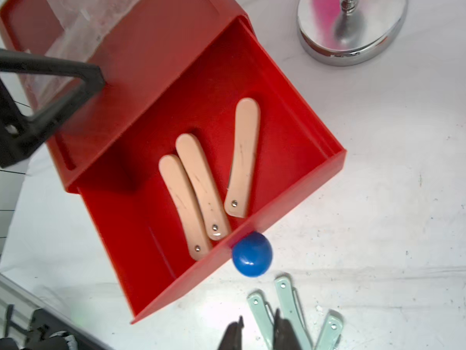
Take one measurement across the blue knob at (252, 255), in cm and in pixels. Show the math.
Real span ≈ 2.8 cm
Edge pixels: (236, 267), (270, 244)
Apparent span = √((270 − 236)² + (267 − 244)²) = 41 px
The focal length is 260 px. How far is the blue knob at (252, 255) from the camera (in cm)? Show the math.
Depth = focal length × real span / apparent span = 260 × 2.8 / 41 = 17.8 cm
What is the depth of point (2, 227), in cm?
57.4
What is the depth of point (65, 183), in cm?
20.5
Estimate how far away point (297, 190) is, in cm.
16.8
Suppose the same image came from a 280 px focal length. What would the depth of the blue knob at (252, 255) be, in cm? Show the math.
Depth = focal length × real span / apparent span = 280 × 2.8 / 41 = 19.1 cm
